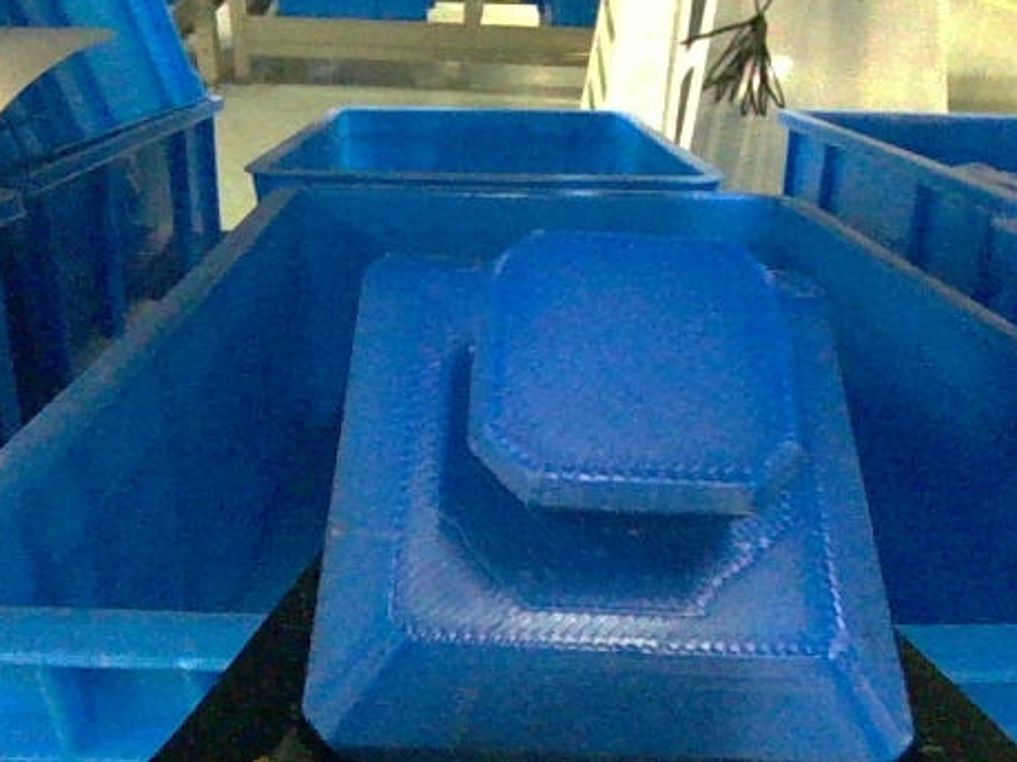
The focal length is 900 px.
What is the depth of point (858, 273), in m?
0.45
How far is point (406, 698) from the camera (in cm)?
6.3
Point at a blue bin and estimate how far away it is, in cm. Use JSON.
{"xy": [413, 149], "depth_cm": 96.1}
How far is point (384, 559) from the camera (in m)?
0.06
